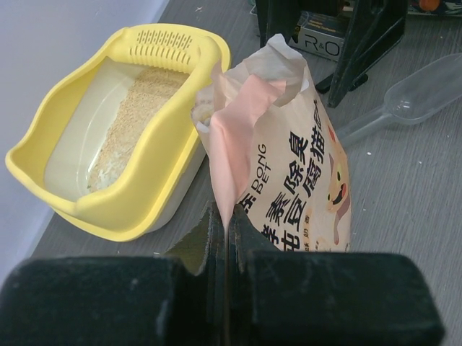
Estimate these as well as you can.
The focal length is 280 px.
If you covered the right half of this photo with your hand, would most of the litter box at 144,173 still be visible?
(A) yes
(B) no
A
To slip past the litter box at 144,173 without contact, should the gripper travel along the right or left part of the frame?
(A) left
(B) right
B
